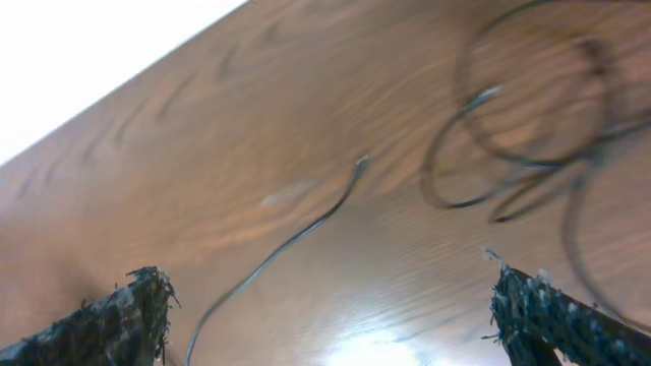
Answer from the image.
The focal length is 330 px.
Find the depth of the spot at pixel (626, 44).
[A] 125.9 centimeters
[B] 31.9 centimeters
[C] 63.4 centimeters
[D] 16.0 centimeters
[B]
Work out how far the spot at pixel (59, 203) is from the camera's viewpoint.
[A] 100.1 centimeters
[B] 40.0 centimeters
[C] 63.3 centimeters
[D] 25.3 centimeters
[C]
what is distance between the spot at pixel (225, 338) and the spot at pixel (62, 106)
[A] 71.8 centimeters
[B] 51.2 centimeters
[C] 100.8 centimeters
[B]
Work out how far the spot at pixel (527, 159) is from the spot at pixel (59, 203).
[A] 78.2 centimeters
[B] 122.0 centimeters
[A]
